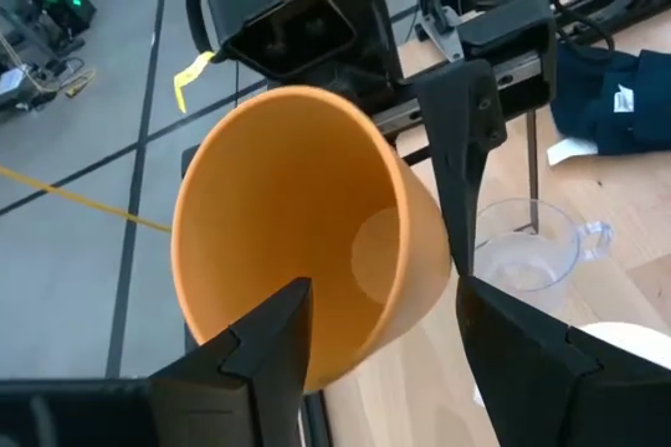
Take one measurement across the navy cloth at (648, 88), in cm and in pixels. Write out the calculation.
Real size ≈ 10.4 cm
Opposite edges: (645, 152), (651, 51)
Apparent size = sqrt((651 - 645)^2 + (152 - 51)^2) = 101 px
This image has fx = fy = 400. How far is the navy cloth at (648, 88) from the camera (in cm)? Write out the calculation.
Distance from the camera = focal length * real size / apparent size = 400 * 10.4 / 101 = 41.2 cm
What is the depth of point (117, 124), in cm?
277.3
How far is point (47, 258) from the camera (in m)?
2.234
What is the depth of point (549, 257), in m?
0.340
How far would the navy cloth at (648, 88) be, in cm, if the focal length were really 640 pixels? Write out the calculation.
Distance from the camera = focal length * real size / apparent size = 640 * 10.4 / 101 = 65.9 cm
